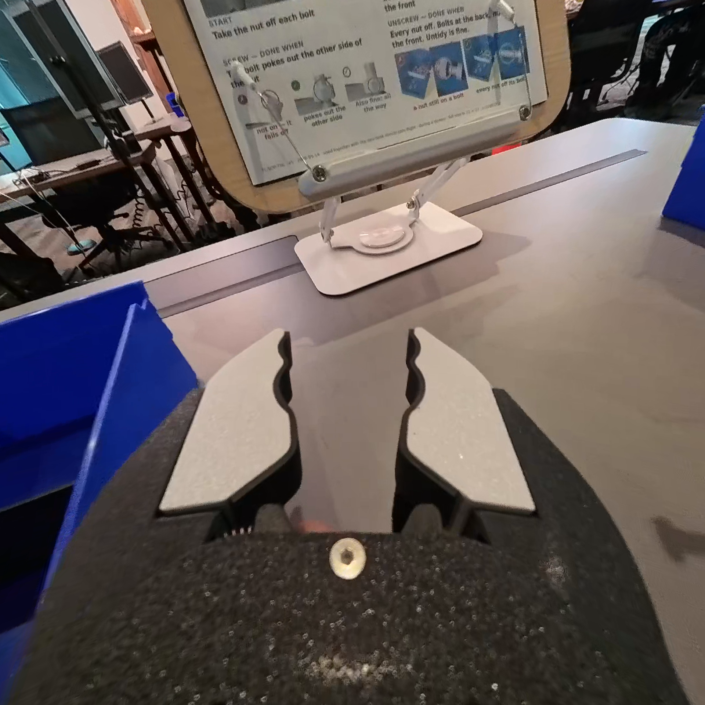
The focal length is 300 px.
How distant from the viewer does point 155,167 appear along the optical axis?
2.17 metres

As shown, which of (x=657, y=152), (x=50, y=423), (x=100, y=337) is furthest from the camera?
(x=657, y=152)

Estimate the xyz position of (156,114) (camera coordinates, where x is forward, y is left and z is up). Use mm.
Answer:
(3386, 2238, 2730)

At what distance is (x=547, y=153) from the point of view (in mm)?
530

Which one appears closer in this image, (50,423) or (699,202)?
(50,423)

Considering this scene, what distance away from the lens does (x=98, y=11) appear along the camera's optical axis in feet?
11.57

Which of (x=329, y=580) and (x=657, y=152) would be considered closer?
(x=329, y=580)

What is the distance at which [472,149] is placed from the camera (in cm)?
26.6

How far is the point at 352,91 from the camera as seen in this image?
238 millimetres

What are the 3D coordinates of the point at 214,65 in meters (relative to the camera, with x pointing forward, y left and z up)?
(0.215, 0.100, 0.209)

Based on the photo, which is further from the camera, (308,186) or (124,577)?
(308,186)

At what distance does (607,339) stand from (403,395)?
17.4 centimetres

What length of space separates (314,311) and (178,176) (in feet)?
9.10

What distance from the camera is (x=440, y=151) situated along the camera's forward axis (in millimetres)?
255

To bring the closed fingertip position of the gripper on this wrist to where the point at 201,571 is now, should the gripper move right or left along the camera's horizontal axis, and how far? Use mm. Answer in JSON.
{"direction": "left", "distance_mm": 23}

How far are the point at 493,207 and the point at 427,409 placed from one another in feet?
1.48

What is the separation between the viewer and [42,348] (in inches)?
9.03

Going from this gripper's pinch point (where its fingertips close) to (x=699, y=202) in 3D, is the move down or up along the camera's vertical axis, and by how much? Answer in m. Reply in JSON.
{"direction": "up", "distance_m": 0.146}

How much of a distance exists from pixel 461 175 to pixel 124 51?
3.07 m

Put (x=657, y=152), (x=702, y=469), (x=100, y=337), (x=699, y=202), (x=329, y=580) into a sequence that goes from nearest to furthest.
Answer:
(x=329, y=580) → (x=702, y=469) → (x=100, y=337) → (x=699, y=202) → (x=657, y=152)

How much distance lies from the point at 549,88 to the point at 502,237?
139 mm

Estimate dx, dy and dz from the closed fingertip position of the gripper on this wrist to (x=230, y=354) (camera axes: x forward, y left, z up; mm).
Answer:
(165, 126, -11)

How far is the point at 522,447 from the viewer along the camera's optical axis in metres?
0.07

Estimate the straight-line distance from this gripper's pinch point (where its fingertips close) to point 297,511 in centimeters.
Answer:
12.8

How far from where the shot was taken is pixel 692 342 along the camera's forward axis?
228 millimetres

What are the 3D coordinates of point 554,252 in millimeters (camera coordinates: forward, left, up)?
(333, -227, 112)

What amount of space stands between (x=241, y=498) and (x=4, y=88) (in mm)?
5931
